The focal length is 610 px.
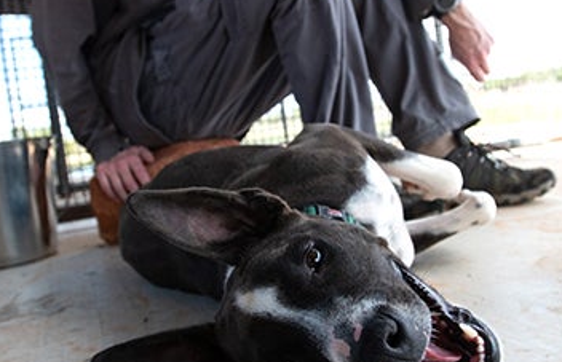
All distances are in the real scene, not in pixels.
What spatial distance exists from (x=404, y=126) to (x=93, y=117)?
1.16 metres

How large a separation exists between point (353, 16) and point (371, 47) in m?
0.16

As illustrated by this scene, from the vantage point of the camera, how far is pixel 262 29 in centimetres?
215

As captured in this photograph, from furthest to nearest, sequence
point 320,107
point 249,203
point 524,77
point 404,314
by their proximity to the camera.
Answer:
point 524,77
point 320,107
point 249,203
point 404,314

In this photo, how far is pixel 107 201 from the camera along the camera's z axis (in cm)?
238

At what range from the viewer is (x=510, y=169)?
2.31 m

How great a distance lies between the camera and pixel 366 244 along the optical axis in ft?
3.46

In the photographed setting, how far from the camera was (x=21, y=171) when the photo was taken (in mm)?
2437

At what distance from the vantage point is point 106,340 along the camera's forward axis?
4.61 feet

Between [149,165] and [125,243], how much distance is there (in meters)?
0.46

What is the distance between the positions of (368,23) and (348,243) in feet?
4.73

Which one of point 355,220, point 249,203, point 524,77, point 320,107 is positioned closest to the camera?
point 249,203

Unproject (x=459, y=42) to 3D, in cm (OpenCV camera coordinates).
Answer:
(64, -50, 221)

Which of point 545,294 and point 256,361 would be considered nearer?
point 256,361

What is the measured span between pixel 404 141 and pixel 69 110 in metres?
1.26

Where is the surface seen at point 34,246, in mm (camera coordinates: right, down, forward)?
(-1010, 264, 2500)

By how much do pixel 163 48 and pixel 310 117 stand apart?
25.8 inches

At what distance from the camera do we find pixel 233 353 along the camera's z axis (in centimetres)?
101

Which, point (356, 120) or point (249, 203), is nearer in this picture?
point (249, 203)

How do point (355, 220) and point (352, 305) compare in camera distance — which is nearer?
point (352, 305)

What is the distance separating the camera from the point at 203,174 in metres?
1.69

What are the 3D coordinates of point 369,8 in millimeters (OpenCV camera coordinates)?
(331, -648, 2264)

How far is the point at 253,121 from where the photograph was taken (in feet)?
8.47
